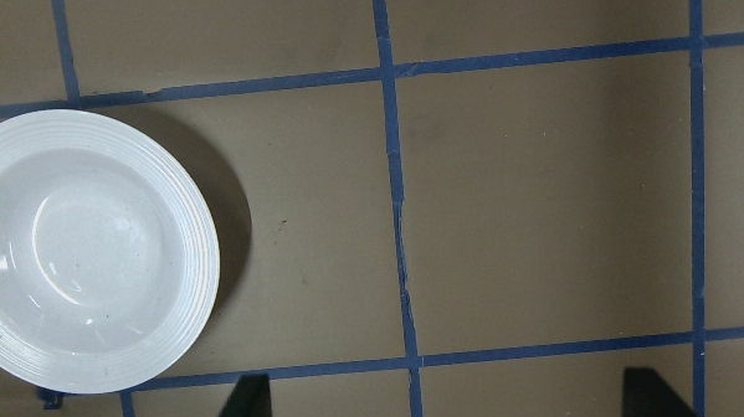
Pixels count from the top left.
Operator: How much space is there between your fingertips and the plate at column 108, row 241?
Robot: About 390 mm.
